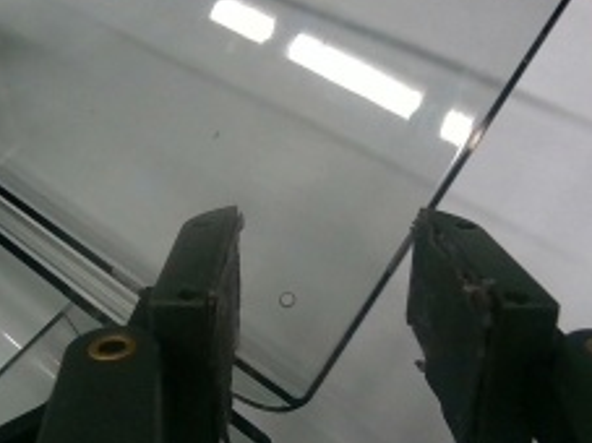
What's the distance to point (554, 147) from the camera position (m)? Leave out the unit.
0.193
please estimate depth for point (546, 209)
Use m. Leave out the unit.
0.178
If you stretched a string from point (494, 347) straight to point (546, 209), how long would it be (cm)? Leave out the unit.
12.0
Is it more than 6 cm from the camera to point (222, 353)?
Yes.
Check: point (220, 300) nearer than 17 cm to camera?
Yes.
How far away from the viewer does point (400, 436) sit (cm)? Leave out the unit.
13.8
